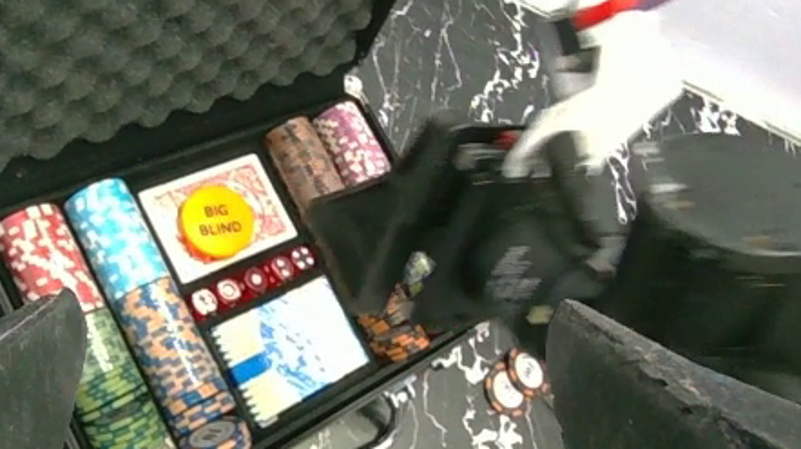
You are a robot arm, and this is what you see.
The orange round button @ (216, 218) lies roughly 36 cm from the fingertips.
